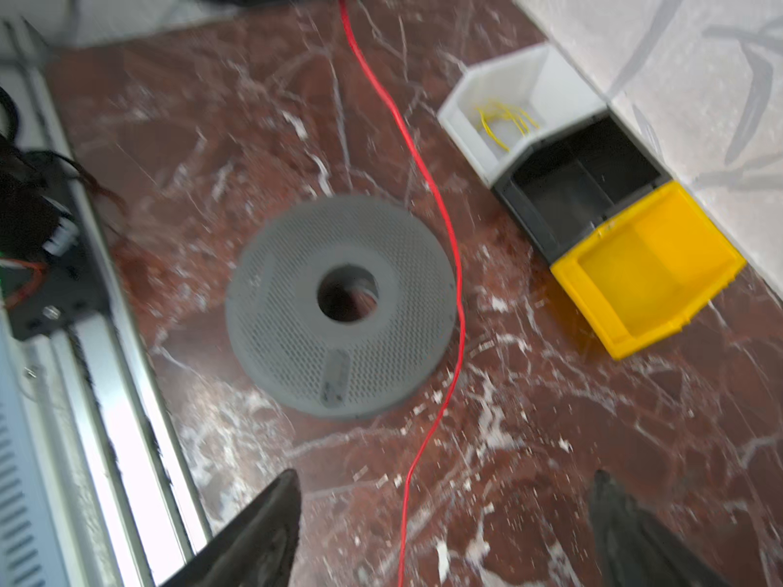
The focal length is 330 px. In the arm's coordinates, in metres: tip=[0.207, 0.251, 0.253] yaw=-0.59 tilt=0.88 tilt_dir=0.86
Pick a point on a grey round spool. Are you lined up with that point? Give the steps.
Grey round spool: pixel (340, 370)
Spot straight below the gripper: (399, 457)
Gap right in the image: about -0.054 m
Gap up in the image: about 0.065 m
Image right, in the arm's axes = (cos(yaw), sin(yaw)) = (cos(-0.59), sin(-0.59)) = (0.831, -0.556)
Image up, in the arm's axes = (-sin(yaw), cos(yaw)) = (0.556, 0.831)
Move = gap right * image right + gap up * image up = -0.054 * (0.831, -0.556) + 0.065 * (0.556, 0.831) = (-0.009, 0.084) m
Target = tip + move = (0.207, 0.251) + (-0.009, 0.084) = (0.198, 0.335) m
Length of the move = sqrt((-0.009)^2 + 0.084^2) = 0.084 m
Lined up (within 0.02 m)? 0.084 >= 0.02, so no
